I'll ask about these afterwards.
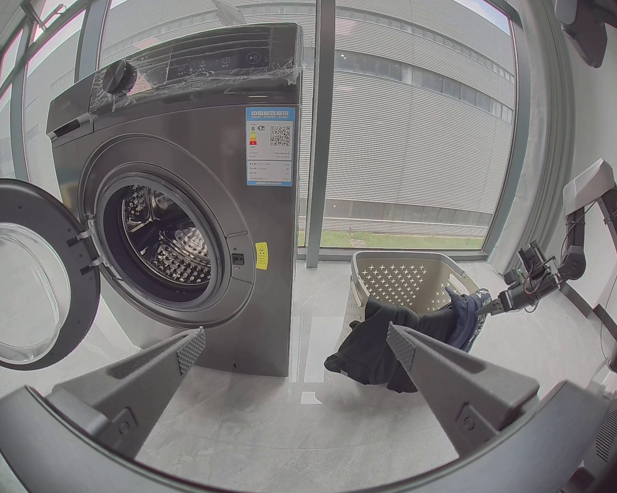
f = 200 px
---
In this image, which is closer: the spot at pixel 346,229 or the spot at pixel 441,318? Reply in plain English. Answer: I'd say the spot at pixel 441,318.
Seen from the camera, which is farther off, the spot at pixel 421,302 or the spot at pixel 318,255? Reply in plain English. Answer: I'd go with the spot at pixel 318,255.
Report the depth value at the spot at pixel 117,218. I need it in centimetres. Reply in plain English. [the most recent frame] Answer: The spot at pixel 117,218 sits about 34.1 centimetres away.
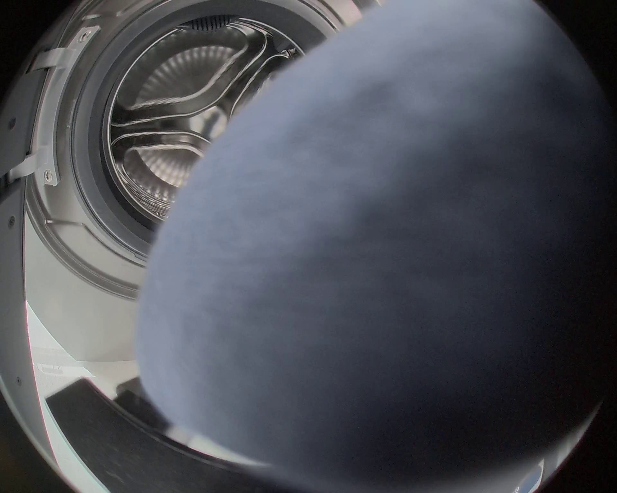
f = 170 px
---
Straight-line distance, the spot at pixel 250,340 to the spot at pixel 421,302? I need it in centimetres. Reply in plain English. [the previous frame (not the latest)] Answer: Best guess: 65.3 centimetres.
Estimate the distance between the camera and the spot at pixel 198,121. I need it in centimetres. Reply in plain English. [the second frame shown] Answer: I'd estimate 26.7 centimetres.
